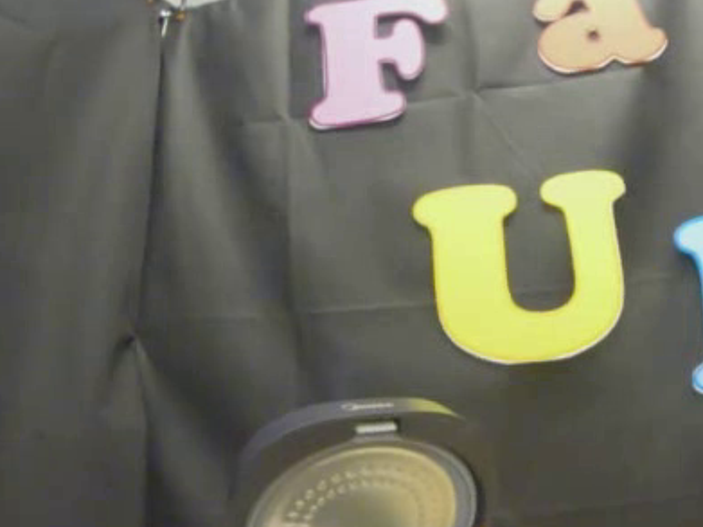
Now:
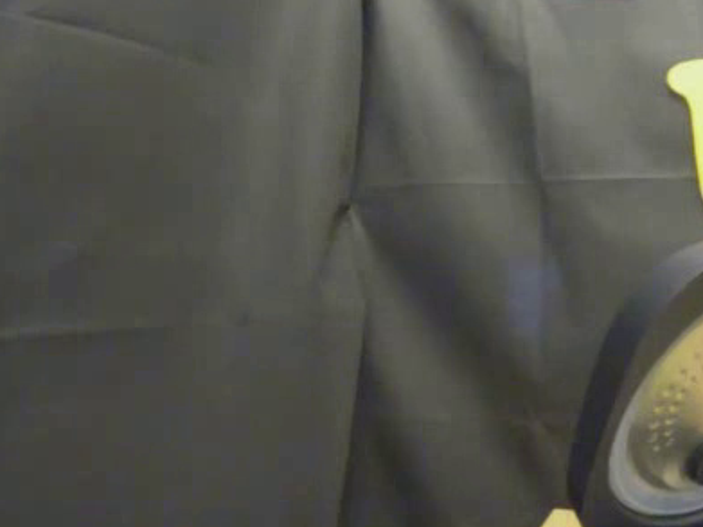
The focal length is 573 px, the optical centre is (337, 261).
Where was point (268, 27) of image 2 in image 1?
[59, 174]
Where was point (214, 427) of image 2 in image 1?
[17, 526]
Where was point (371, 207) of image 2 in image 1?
[152, 338]
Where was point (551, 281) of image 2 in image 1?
[305, 399]
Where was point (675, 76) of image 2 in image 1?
[420, 207]
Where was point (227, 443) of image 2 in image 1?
out of view
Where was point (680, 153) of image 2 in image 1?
[421, 282]
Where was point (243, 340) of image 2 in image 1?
[36, 454]
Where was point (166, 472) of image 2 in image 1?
out of view
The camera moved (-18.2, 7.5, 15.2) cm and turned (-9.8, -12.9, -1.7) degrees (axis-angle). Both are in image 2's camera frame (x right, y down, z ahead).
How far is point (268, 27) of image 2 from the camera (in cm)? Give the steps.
Same point in image 1: (59, 174)
Lens distortion: too large to triangulate
Depth ≈ 92.7 cm
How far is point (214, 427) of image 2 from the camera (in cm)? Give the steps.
Same point in image 1: (17, 526)
Lens distortion: too large to triangulate
Depth ≈ 79.2 cm
